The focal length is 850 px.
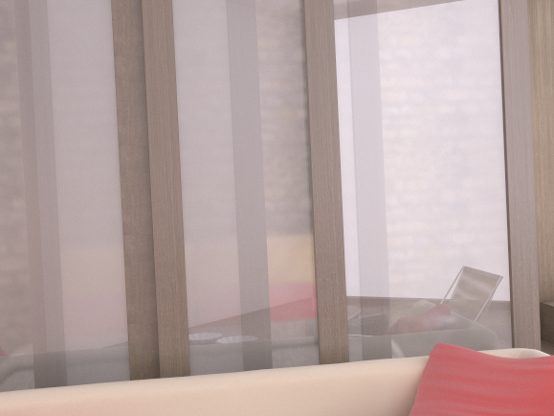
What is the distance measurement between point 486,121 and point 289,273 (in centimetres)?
88

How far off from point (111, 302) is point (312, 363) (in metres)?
0.72

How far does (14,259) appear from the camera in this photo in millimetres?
2869

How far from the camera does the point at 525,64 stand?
2.95 metres

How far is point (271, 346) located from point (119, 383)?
0.56 m

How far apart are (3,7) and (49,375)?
1.22 metres

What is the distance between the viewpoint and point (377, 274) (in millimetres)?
2917

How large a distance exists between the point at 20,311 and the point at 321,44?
1335 mm

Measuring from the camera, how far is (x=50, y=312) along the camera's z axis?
2.89 m

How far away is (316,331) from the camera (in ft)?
9.67

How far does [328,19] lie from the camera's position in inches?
113

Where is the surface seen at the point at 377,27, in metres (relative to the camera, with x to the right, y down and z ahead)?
(0.35, -0.62, 2.90)

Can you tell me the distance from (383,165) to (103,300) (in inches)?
41.4

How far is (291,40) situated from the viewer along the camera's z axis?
9.56 ft

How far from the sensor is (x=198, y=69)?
113 inches

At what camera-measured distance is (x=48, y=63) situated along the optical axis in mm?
2868

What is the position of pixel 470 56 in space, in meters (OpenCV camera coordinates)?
(0.68, -0.53, 2.94)

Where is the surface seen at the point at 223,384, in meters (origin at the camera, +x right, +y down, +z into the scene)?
(-0.16, 0.54, 2.61)
